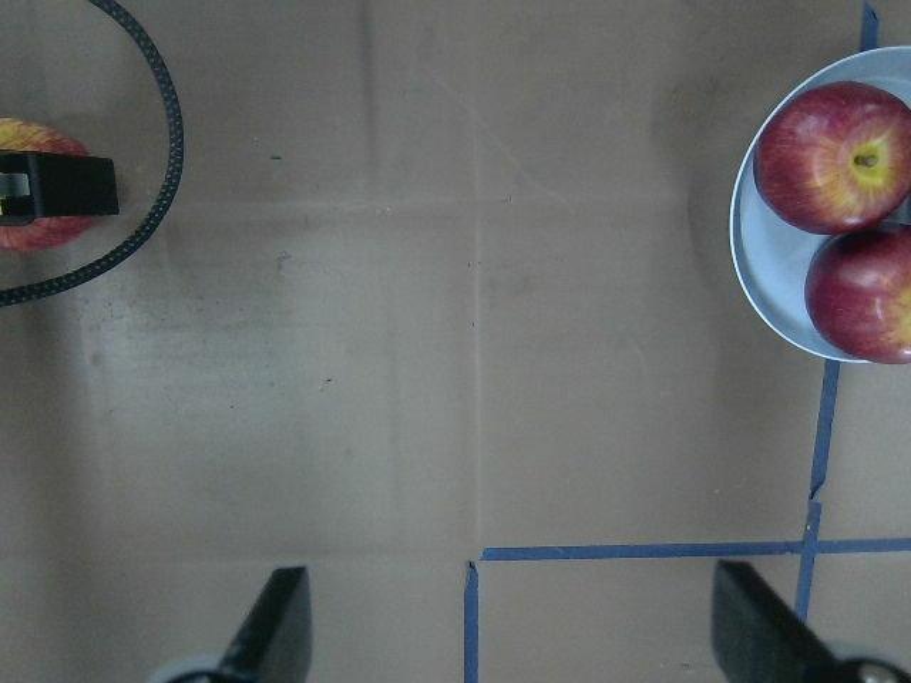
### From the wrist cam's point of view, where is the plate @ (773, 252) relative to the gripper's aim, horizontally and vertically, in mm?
That's 182 mm right and 90 mm up.

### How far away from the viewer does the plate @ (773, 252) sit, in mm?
407 mm, roughly.

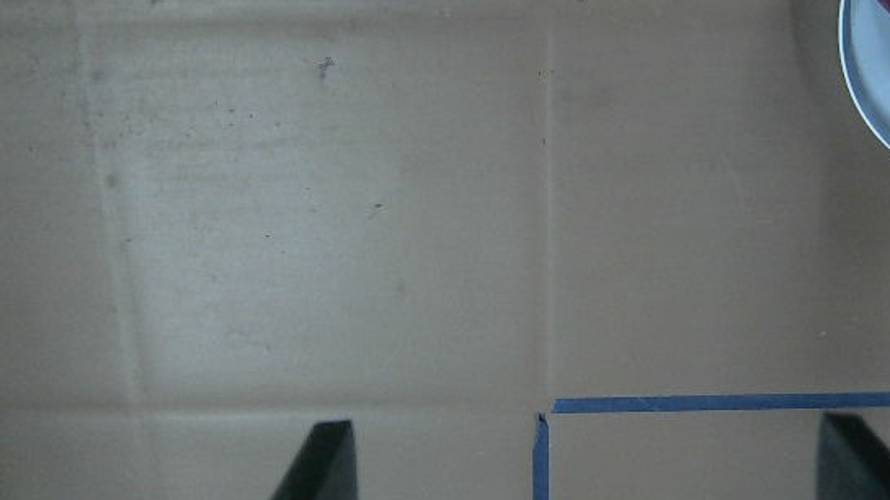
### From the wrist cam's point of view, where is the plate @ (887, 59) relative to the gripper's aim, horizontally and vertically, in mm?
That's 182 mm right and 90 mm up.

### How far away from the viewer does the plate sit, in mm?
406 mm, roughly.

